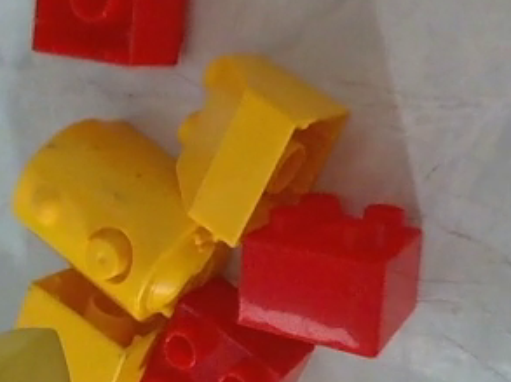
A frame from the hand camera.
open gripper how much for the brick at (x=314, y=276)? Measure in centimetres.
I'd say 4.1 cm.

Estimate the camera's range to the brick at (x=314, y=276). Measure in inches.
Its depth is about 5.4 in.

